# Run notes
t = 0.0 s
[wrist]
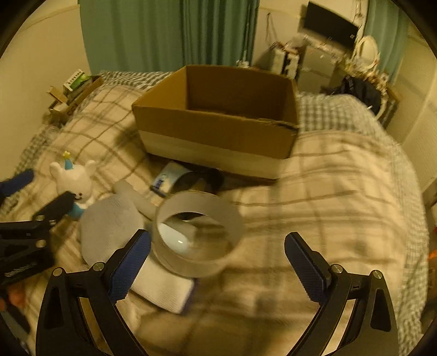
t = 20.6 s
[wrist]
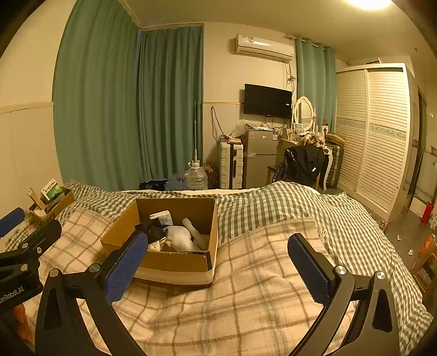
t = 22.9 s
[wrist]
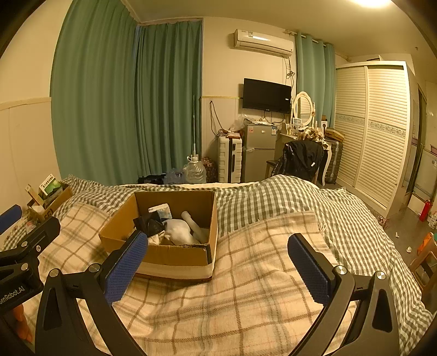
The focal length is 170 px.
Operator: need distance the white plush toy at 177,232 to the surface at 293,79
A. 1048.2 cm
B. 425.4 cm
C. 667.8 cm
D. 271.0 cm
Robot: D.
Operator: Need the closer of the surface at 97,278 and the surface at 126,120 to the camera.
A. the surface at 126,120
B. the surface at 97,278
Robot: B.
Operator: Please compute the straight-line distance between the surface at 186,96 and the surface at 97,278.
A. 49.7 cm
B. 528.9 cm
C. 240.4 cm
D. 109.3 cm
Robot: C.
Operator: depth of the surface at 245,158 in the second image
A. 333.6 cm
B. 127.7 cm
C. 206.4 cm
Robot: C.
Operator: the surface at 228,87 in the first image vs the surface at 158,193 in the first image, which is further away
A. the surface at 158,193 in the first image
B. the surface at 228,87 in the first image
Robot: B.
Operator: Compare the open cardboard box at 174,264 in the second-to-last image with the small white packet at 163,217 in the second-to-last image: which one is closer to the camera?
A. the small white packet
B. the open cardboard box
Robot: B.
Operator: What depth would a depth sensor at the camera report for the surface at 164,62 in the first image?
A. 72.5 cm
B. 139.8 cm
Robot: B.
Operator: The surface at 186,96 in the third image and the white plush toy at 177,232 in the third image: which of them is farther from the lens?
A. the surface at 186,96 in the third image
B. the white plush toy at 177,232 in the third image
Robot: A.
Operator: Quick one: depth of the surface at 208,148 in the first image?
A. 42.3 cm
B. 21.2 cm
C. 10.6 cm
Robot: B.
